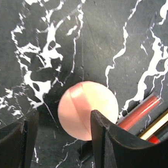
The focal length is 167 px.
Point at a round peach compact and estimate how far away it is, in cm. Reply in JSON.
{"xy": [84, 109], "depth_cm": 15.7}
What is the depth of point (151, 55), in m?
0.156
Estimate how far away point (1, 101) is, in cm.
17.0
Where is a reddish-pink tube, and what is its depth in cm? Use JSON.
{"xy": [139, 112], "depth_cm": 16.2}
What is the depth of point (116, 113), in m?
0.162
